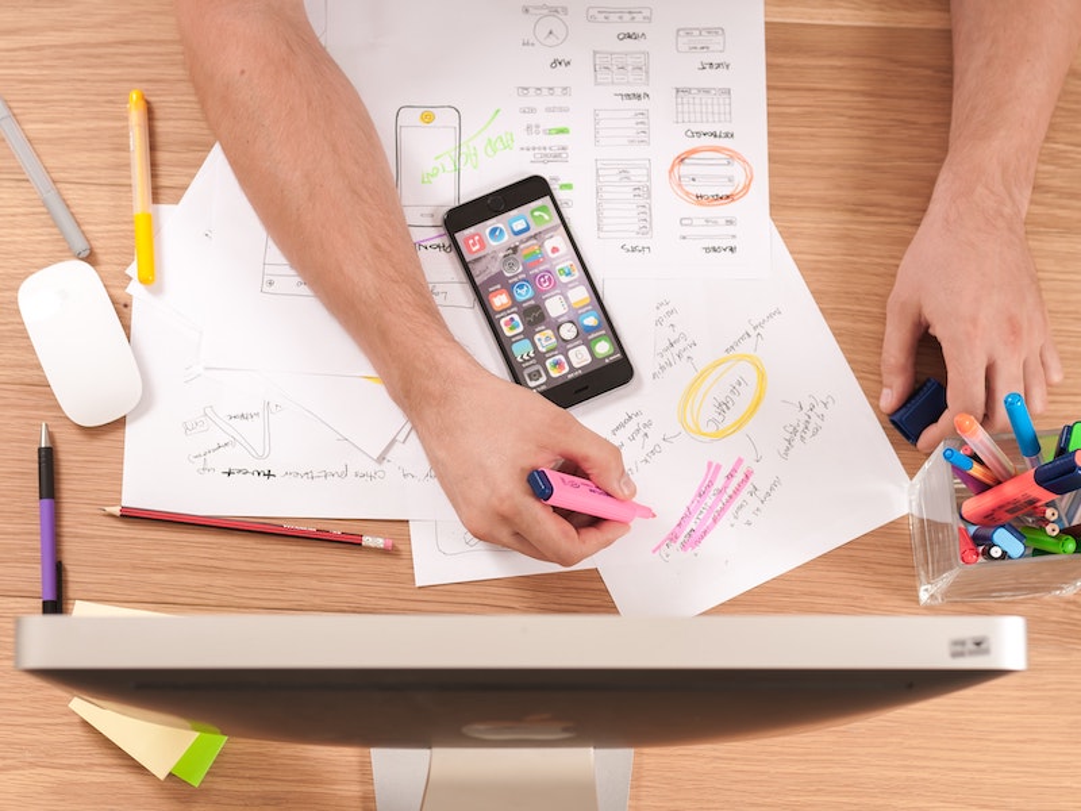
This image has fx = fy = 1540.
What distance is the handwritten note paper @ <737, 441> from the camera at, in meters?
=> 0.981 m.
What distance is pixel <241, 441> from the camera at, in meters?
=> 0.972 m.
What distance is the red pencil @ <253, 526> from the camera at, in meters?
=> 0.956 m.
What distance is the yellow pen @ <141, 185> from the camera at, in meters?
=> 1.001 m.
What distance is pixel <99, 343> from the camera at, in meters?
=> 0.976 m.
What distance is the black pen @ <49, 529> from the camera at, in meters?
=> 0.949 m.
